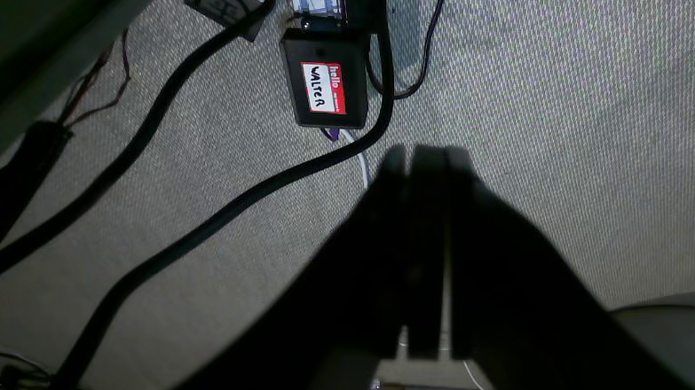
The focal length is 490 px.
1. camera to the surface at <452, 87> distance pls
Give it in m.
0.543 m, roughly.
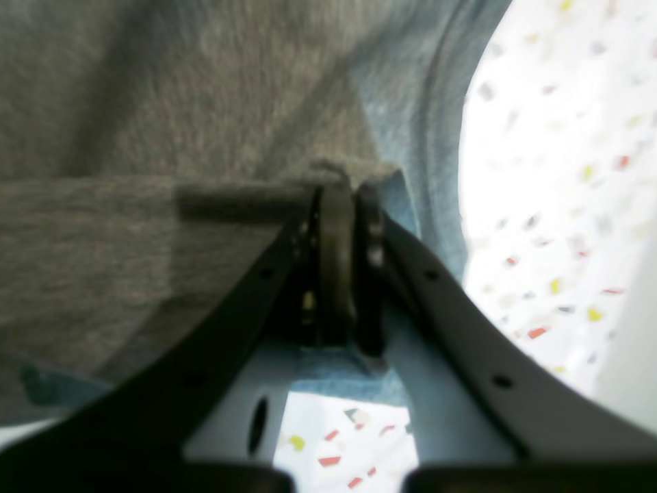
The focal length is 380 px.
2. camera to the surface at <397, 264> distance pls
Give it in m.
0.088 m, roughly.
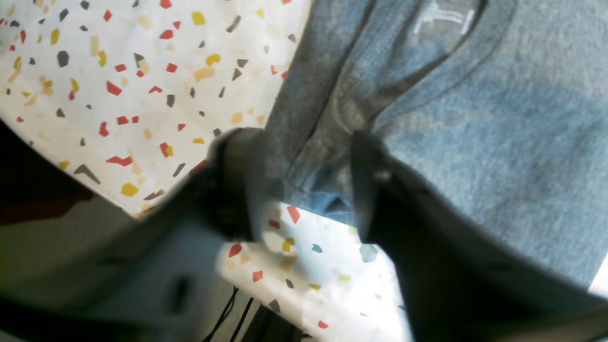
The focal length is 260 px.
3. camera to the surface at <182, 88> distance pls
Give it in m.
0.208 m, roughly.
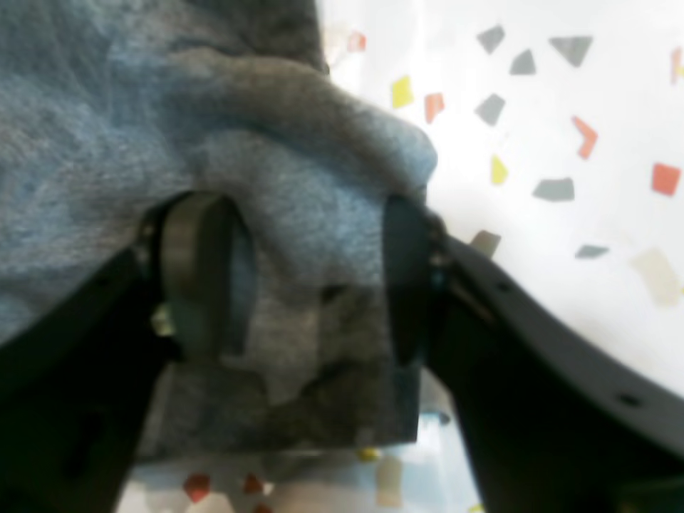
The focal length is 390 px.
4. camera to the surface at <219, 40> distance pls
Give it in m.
0.096 m, roughly.
